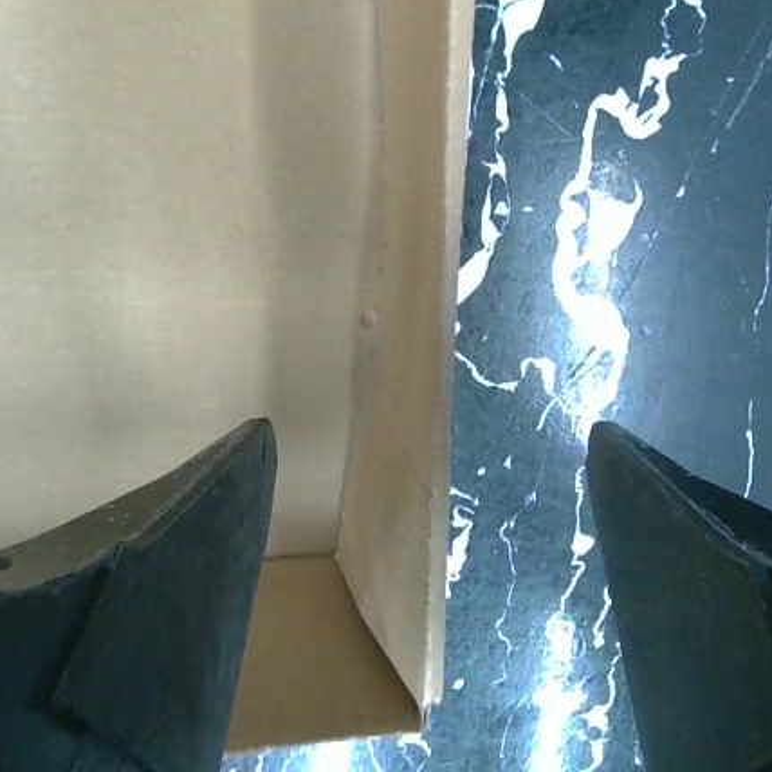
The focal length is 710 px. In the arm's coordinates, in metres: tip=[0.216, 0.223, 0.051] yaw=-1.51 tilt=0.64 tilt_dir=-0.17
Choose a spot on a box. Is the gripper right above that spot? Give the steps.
Box: at (161, 139)
Where the gripper would land: (429, 438)
Gap right in the picture ≈ -0.055 m
Gap up in the picture ≈ 0.062 m
Picture right, in the arm's axes = (cos(yaw), sin(yaw)) = (cos(-1.51), sin(-1.51)) = (0.061, -0.998)
Picture up, in the arm's axes = (-sin(yaw), cos(yaw)) = (0.998, 0.061)
Move = gap right × picture right + gap up × picture up = -0.055 × (0.061, -0.998) + 0.062 × (0.998, 0.061) = (0.059, 0.059) m
Goal = tip + move = (0.216, 0.223) + (0.059, 0.059) = (0.275, 0.282) m
Length of the move = √(0.059² + 0.059²) = 0.083 m
Lined up (within 0.02 m)? 0.083 ≥ 0.02, so no
